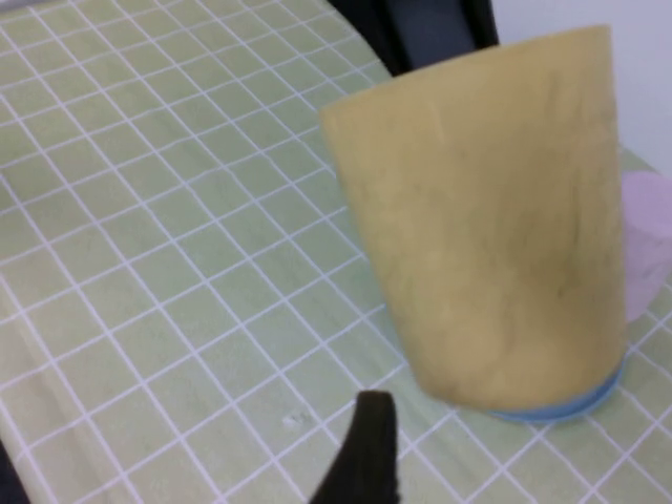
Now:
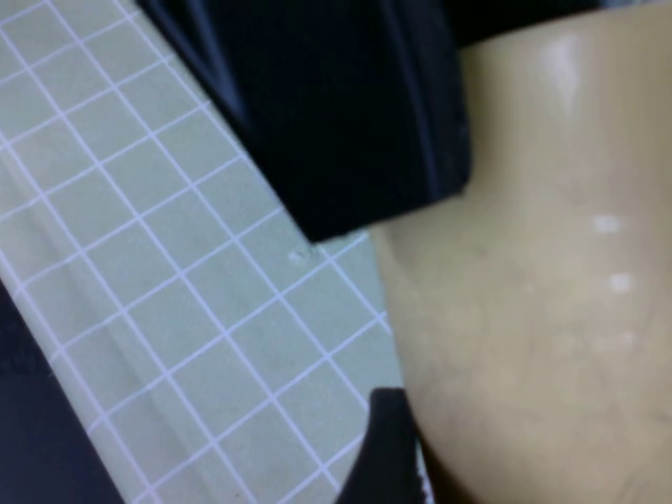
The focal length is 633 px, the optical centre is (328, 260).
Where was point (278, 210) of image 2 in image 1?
[273, 376]
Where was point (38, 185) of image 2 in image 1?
[49, 351]
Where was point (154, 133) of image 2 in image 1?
[161, 305]
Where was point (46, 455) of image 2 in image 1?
out of view
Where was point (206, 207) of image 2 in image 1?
[206, 373]
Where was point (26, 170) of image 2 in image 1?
[39, 337]
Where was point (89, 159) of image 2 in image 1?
[99, 327]
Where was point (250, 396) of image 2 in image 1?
out of view
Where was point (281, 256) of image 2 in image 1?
[276, 421]
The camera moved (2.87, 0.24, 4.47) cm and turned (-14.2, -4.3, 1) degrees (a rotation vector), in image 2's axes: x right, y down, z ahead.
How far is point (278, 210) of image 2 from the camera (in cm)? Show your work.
Same point in image 1: (273, 376)
Lens distortion: small
Without the rotation = (273, 376) rotated by (14.2, 4.3, -1) degrees = (322, 218)
Parallax in x = 322 - 278 = 44 px
Pixels from centre = 322 - 328 = -6 px
Depth = (focal length * move right - pixels from centre * move ahead) / parallax = (633 * 2.87 - (-6) * 4.47) / 44 = (1816.71 - (-26.82)) / 44 = 1843.53 / 44 = 41.9 cm
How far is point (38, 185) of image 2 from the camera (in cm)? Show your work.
Same point in image 1: (49, 351)
Lens distortion: small
Without the rotation = (49, 351) rotated by (14.2, 4.3, -1) degrees = (106, 197)
Parallax in x = 106 - 38 = 68 px
Pixels from centre = 106 - 328 = -222 px
Depth = (focal length * move right - pixels from centre * move ahead) / parallax = (633 * 2.87 - (-222) * 4.47) / 68 = (1816.71 - (-992.34)) / 68 = 2809.05 / 68 = 41.3 cm
